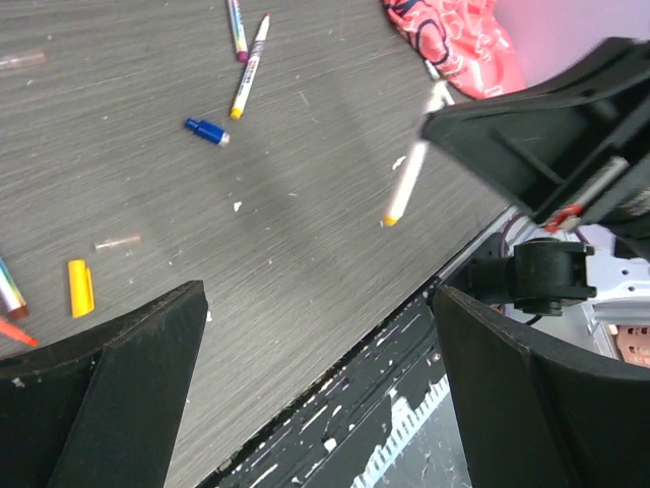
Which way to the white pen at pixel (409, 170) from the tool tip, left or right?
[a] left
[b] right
[b]
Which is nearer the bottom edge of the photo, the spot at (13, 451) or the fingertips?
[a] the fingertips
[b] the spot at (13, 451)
[b]
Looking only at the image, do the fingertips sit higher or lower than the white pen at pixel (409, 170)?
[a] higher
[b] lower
[b]
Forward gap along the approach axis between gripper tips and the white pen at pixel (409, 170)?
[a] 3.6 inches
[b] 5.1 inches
[a]
